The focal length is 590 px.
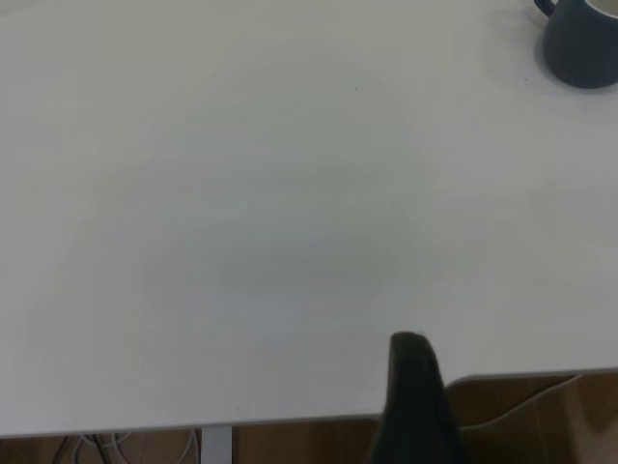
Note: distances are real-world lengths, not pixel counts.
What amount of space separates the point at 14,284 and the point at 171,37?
28.9 centimetres

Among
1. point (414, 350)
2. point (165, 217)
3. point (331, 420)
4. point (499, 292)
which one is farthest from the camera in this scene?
point (165, 217)

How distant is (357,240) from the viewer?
51.1 centimetres

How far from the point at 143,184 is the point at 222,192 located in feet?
0.24

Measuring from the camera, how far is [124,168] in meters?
0.55

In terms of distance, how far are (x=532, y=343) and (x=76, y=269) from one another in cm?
37.9

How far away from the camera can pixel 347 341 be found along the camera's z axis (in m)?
0.47

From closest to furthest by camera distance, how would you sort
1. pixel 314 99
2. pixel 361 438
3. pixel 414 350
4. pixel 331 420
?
pixel 414 350 < pixel 331 420 < pixel 314 99 < pixel 361 438

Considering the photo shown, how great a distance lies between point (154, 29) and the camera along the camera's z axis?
616mm

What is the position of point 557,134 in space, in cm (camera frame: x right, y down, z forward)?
(22.4, -9.7, 55.2)

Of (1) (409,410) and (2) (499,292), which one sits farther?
(2) (499,292)

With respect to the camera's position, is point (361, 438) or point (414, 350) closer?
point (414, 350)

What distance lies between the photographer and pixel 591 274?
494 millimetres

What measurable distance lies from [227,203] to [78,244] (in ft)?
0.43

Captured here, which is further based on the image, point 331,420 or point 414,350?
point 331,420

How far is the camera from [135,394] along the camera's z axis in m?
0.46

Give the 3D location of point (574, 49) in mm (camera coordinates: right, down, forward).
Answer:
(234, -172, 542)

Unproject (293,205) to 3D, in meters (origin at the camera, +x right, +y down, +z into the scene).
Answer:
(-0.020, -0.030, 0.527)

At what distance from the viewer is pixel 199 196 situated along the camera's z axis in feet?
1.75

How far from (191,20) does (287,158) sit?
19.7cm

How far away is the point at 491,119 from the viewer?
0.56 metres

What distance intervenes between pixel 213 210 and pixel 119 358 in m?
0.15

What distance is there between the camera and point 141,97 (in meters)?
0.58
